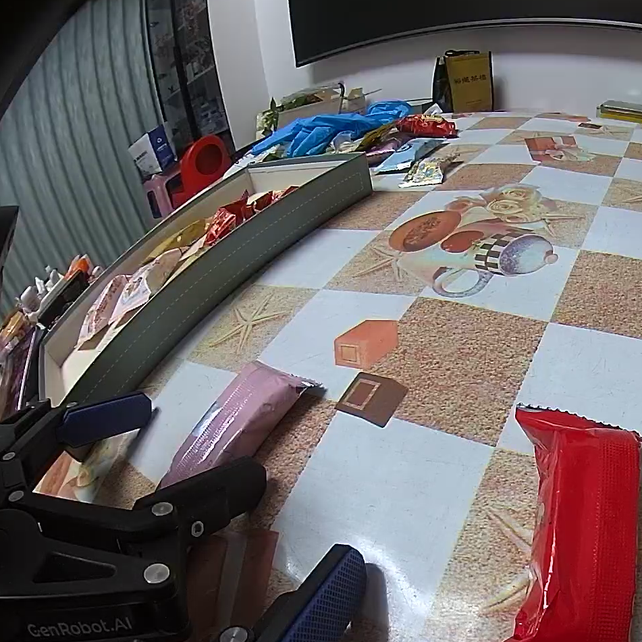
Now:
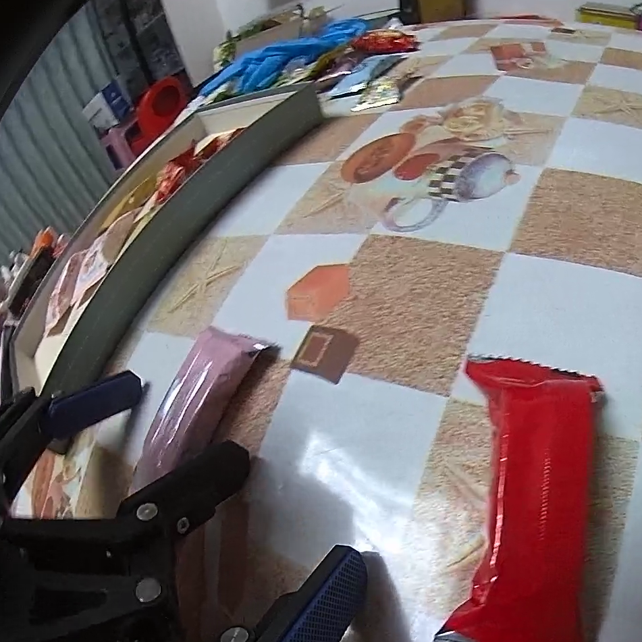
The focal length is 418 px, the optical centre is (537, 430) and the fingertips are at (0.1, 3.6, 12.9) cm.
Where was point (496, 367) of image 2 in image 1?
[544, 416]
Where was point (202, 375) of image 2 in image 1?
[243, 402]
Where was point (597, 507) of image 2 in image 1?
[640, 553]
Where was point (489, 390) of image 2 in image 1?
[538, 433]
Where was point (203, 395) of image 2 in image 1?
[243, 422]
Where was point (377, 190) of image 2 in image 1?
[425, 259]
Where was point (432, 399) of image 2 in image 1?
[478, 448]
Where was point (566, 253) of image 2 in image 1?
[604, 325]
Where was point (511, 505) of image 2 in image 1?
[561, 540]
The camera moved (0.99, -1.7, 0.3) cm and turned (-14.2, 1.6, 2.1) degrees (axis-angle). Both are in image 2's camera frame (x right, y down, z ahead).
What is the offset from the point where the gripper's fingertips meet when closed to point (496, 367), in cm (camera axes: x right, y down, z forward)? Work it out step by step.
Same point in image 1: (544, 416)
Lens distortion: small
Corrected for the turn = (544, 416) rotated by (14.2, -1.6, -2.1) degrees = (530, 309)
Disparity in y = 309 - 367 = -58 px
Pixels from centre = 309 - 430 = -121 px
Depth = (focal length * move down - pixels from centre * move ahead) / disparity = (418 * (-1.7) - (-121) * 0.3) / (-58) = (-710.6 - (-36.3)) / (-58) = -674.3 / (-58) = 11.6 cm
Right of the camera = (x - centre x) * depth / focal length = (496 - 537) * 11.6 / 418 = -1.1 cm
Down from the camera = (y - centre y) * depth / focal length = (367 - 430) * 11.6 / 418 = -1.7 cm
Offset = (right, down, depth) - fingertips = (-1.1, -1.7, 11.6) - (0.1, 3.6, 12.9) = (-1.2, -5.3, -1.3) cm
If I closed now, would that point be between the fingertips? no
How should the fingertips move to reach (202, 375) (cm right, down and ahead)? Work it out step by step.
Same point in image 1: (243, 402)
Lens distortion: too large to triangulate
Depth by eye: about 11.6 cm
Right of the camera: about -12.3 cm
Down from the camera: about -2.1 cm
Offset = (right, down, depth) - fingertips = (-12.3, -2.1, 11.6) - (0.1, 3.6, 12.9) = (-12.4, -5.7, -1.3) cm
If I closed now, would that point be between the fingertips? no
